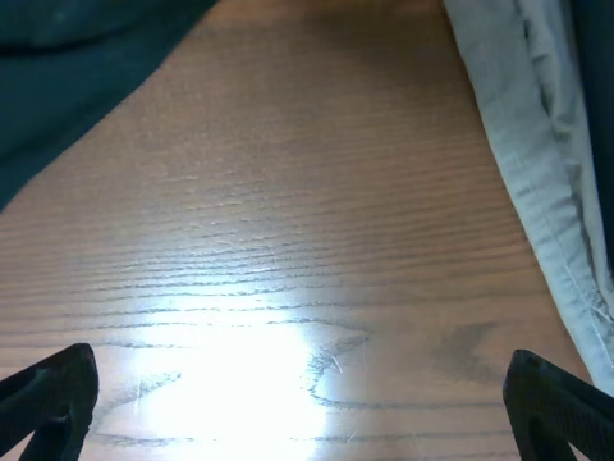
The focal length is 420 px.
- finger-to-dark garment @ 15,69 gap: 23 centimetres
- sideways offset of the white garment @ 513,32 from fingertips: Right 11 centimetres
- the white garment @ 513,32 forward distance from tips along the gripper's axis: 17 centimetres
